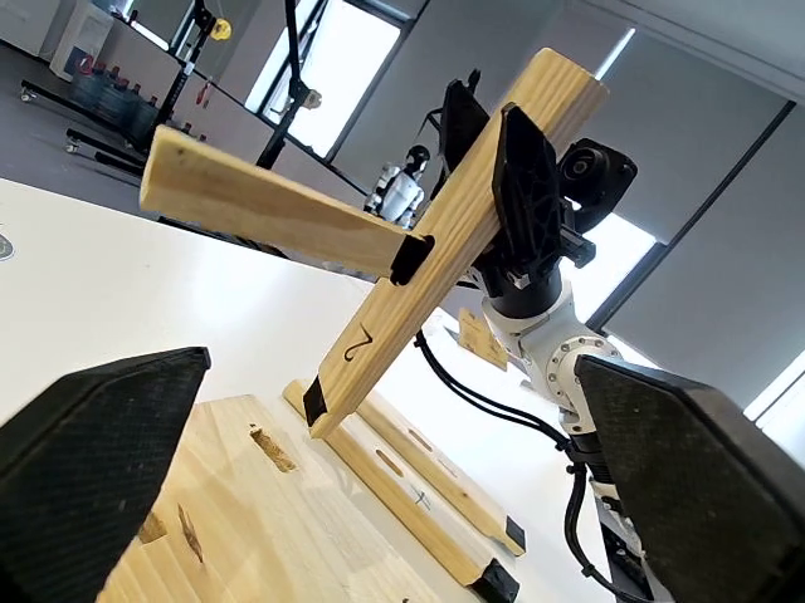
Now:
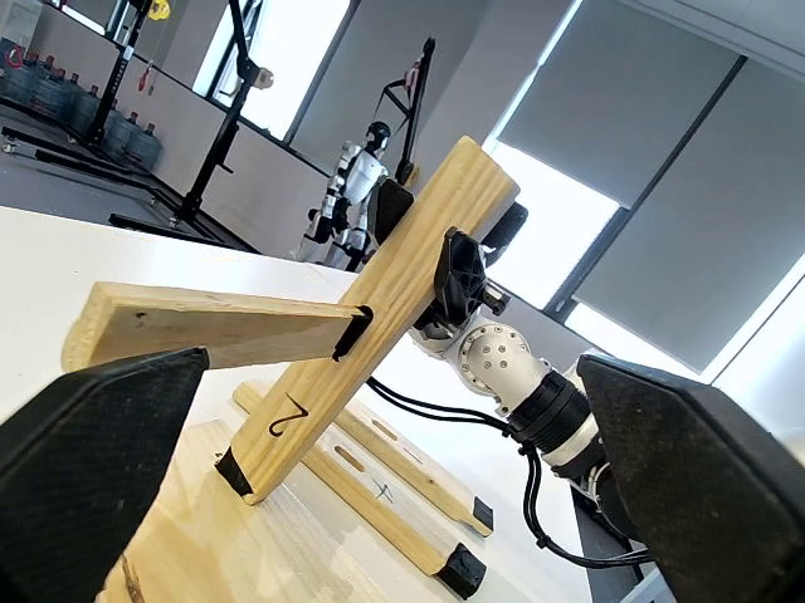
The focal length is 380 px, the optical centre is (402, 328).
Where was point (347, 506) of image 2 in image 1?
[386, 509]
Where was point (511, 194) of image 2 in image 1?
moved
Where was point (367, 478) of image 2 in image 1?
[406, 483]
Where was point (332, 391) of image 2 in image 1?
moved
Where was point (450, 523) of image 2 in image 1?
[483, 539]
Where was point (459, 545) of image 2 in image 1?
[493, 560]
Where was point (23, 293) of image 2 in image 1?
[104, 279]
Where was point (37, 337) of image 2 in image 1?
[117, 320]
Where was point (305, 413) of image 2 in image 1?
moved
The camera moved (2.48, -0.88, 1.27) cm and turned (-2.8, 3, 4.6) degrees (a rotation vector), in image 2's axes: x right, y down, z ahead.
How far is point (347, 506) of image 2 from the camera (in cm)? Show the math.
In image 1: (386, 509)
Lens distortion: small
With the camera's turn undone = (386, 509) rotated by (2.8, -3, -4.6) degrees = (380, 489)
Parallax in x = 380 − 347 = 33 px
Pixels from centre = 380 − 402 = -22 px
Depth = (focal length × move right − pixels from centre × move ahead) / parallax = (380 × 2.48 − (-22) × 1.27) / 33 = (942.4 − (-27.94)) / 33 = 970.34 / 33 = 29.4 cm
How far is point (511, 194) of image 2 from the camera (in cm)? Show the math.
In image 1: it moved, so can't triangulate
Depth ≈ 21.5 cm
